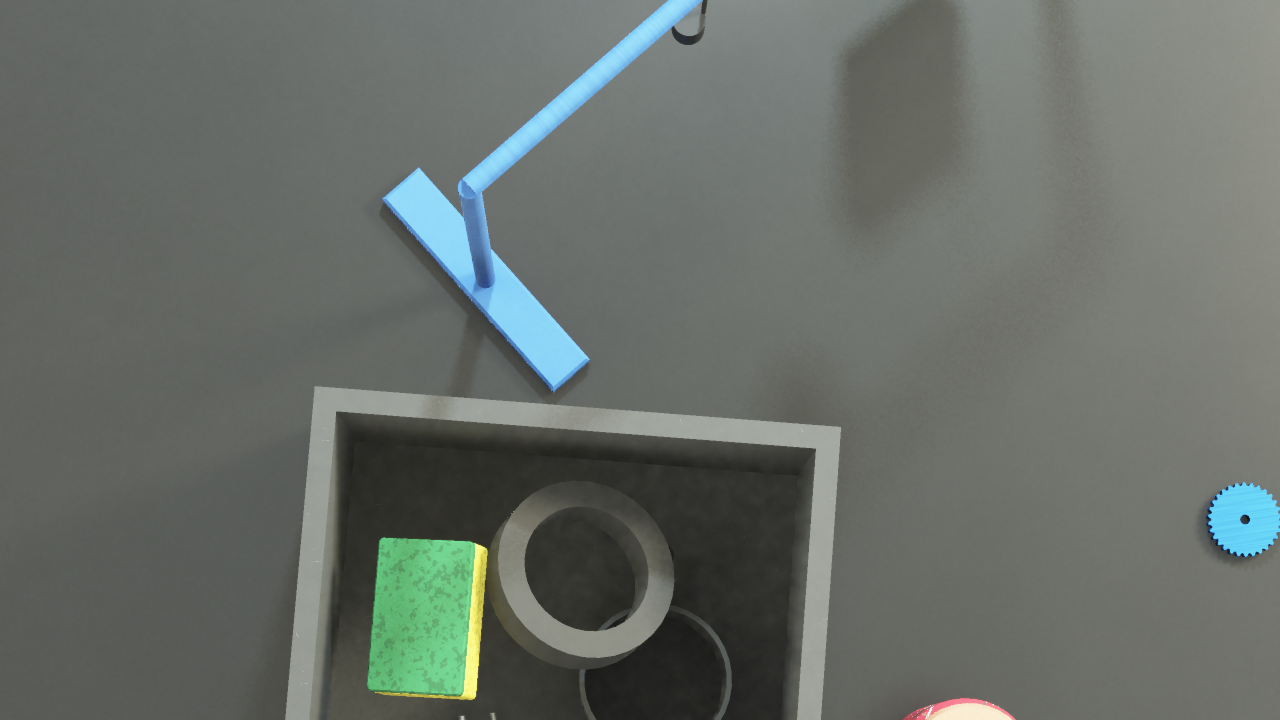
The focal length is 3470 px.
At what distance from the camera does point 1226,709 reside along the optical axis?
212.9cm

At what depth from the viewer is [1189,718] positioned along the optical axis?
212.7 centimetres

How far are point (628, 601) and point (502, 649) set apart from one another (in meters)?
0.082

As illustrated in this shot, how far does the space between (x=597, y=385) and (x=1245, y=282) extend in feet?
1.340

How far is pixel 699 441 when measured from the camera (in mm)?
1984

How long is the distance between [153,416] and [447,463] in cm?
18.4

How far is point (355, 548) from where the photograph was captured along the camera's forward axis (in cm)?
212.8

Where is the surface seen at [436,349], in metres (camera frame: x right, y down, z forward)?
(-0.126, -0.006, 2.148)

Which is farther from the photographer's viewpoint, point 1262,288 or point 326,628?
point 1262,288

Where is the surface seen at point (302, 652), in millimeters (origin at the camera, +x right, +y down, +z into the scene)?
(-190, 165, 1954)

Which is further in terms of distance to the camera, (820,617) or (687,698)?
(687,698)

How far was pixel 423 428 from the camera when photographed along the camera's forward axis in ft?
6.656

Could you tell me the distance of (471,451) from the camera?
7.012 ft

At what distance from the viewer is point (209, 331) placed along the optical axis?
7.043 feet

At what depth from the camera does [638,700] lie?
2116 mm

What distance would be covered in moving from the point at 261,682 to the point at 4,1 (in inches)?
17.92

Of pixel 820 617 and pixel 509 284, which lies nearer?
pixel 820 617
